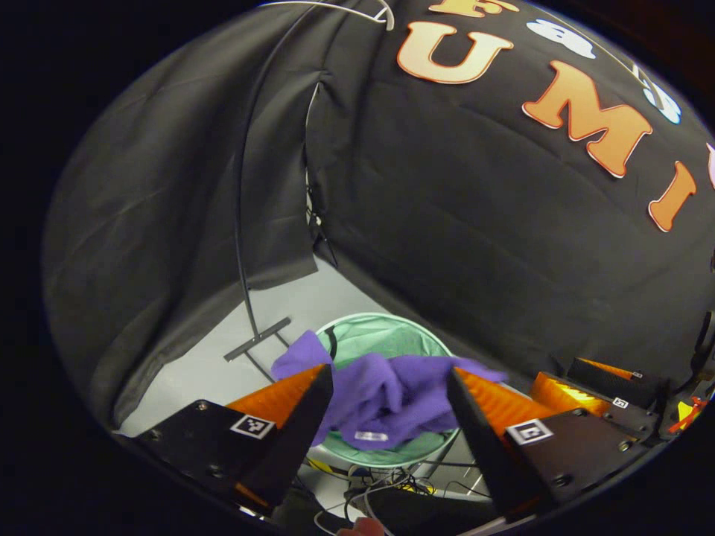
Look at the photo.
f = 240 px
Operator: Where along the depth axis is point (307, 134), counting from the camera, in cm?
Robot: around 74.0 centimeters
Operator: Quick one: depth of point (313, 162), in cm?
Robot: around 82.2 centimeters
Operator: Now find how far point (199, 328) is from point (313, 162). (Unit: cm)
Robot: around 82.1 centimeters
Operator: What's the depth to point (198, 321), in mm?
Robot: around 722 millimeters
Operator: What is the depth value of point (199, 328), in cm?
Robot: around 72.4 centimeters
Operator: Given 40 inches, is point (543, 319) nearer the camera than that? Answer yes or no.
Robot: yes
